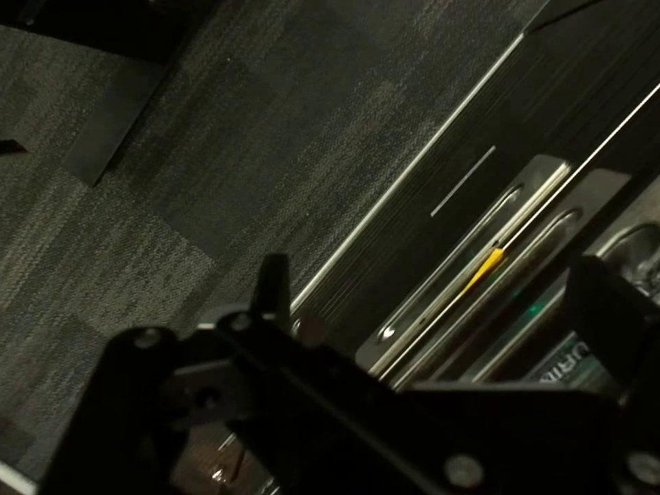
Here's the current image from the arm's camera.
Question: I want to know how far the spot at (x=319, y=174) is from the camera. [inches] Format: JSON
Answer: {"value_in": 41.7}

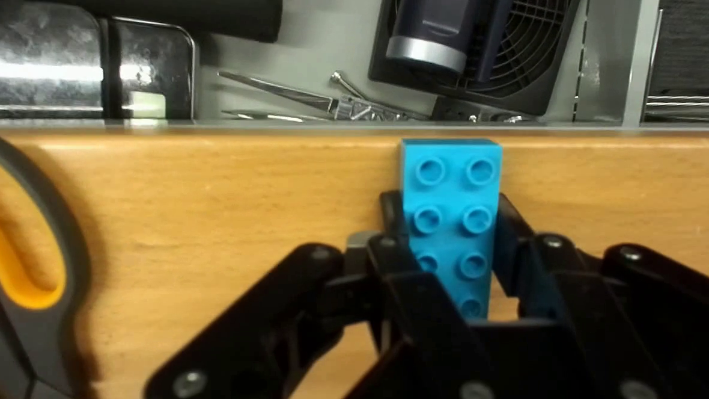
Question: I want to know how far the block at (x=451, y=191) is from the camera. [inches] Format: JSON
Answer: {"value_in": 5.8}

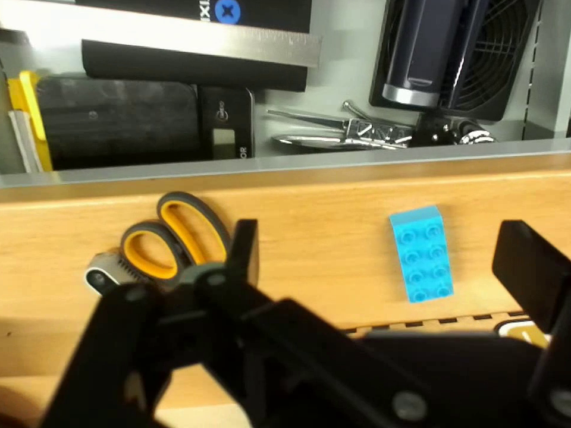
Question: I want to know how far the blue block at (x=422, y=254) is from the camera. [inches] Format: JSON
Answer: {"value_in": 12.2}

